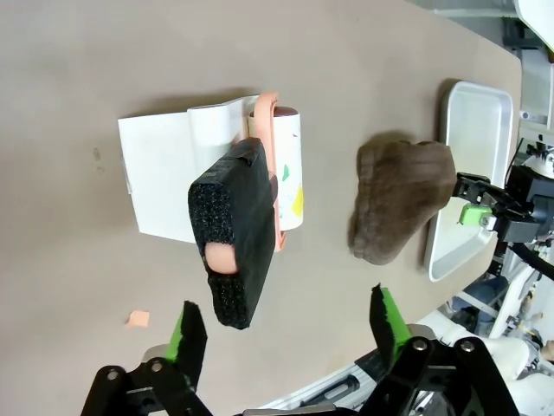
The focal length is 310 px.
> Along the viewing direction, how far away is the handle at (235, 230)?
Roughly 13.3 cm.
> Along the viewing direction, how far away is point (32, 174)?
Roughly 19.5 cm.
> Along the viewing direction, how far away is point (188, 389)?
Roughly 8.8 cm.
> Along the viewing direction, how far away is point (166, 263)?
Roughly 28.8 cm.
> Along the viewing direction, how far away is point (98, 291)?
Roughly 25.9 cm.
